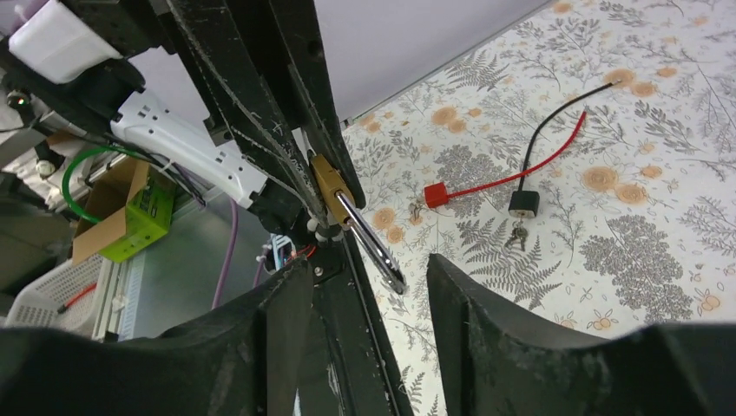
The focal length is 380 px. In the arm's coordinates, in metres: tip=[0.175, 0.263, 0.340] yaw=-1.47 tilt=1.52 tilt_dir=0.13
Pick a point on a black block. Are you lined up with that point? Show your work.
Black block: at (523, 203)
Spot straight below the gripper: (512, 401)
Offset right in the image ≈ 0.065 m
Offset up in the image ≈ 0.225 m
Image right, in the arm's axes = (cos(yaw), sin(yaw)) = (cos(-1.47), sin(-1.47)) = (0.101, -0.995)
Image up, in the arm's axes = (-sin(yaw), cos(yaw)) = (0.995, 0.101)
Move = offset right · image right + offset up · image up = 0.065 · (0.101, -0.995) + 0.225 · (0.995, 0.101) = (0.230, -0.042) m
Goal = tip + move = (0.175, 0.263) + (0.230, -0.042) = (0.405, 0.221) m
Length of the move = √(0.230² + (-0.042)²) = 0.234 m
Lined up (within 0.02 m)? 0.234 ≥ 0.02, so no
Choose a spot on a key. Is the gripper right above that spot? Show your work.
Key: at (518, 236)
Spot straight below the gripper: (512, 401)
Offset right in the image ≈ 0.047 m
Offset up in the image ≈ 0.190 m
Image right, in the arm's axes = (cos(yaw), sin(yaw)) = (cos(-1.47), sin(-1.47)) = (0.101, -0.995)
Image up, in the arm's axes = (-sin(yaw), cos(yaw)) = (0.995, 0.101)
Move = offset right · image right + offset up · image up = 0.047 · (0.101, -0.995) + 0.190 · (0.995, 0.101) = (0.194, -0.028) m
Goal = tip + move = (0.175, 0.263) + (0.194, -0.028) = (0.369, 0.235) m
Length of the move = √(0.194² + (-0.028)²) = 0.196 m
Lined up (within 0.02 m)? 0.196 ≥ 0.02, so no
